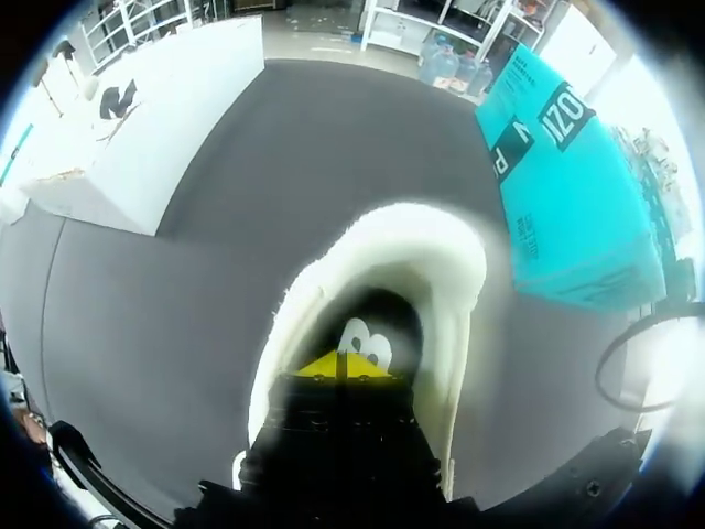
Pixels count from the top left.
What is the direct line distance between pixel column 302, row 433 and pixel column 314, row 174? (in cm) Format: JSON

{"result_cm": 18.5}

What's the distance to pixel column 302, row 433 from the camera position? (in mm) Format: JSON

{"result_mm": 60}

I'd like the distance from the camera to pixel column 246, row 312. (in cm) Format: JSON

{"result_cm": 15.0}

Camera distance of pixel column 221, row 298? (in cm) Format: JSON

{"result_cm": 15.0}

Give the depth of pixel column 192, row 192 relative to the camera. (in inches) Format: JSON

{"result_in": 6.7}

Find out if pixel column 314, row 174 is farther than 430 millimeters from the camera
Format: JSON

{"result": false}

